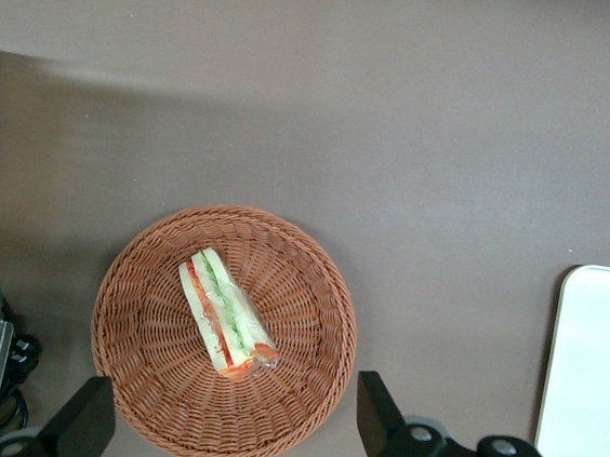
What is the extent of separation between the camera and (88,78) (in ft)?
1.63

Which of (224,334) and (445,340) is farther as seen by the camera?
(445,340)

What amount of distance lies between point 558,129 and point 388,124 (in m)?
0.21

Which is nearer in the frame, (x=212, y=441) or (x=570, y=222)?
(x=212, y=441)

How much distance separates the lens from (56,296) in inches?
19.73

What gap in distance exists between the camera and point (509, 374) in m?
0.53

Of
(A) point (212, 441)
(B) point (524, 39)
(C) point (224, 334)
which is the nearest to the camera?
(C) point (224, 334)

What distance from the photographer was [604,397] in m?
0.53

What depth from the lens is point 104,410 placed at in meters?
0.13

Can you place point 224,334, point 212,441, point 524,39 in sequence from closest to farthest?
point 224,334, point 212,441, point 524,39

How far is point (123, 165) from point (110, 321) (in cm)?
18.3

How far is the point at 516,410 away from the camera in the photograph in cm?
52.9

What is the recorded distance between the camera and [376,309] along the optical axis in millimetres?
518

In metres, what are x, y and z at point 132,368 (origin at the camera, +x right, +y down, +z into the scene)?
(-0.200, 0.163, 0.477)

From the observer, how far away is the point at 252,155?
506mm

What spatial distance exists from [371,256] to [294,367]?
0.537 ft

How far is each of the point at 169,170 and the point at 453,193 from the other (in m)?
0.35

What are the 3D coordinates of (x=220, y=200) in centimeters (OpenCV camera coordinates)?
(-10.3, -3.4, 50.6)

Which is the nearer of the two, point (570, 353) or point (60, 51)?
point (60, 51)

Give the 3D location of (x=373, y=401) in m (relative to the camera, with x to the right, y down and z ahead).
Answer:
(0.020, 0.052, 0.124)

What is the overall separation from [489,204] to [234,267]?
32.0 centimetres

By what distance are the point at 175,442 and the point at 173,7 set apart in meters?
0.51

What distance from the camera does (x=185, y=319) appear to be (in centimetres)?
49.1
